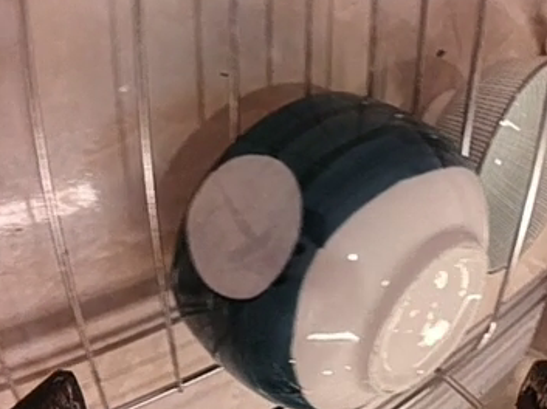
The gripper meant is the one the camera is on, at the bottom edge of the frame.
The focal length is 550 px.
What is the distance that the fingertips are from the bowl at column 329, row 268?
Answer: 0.048 m
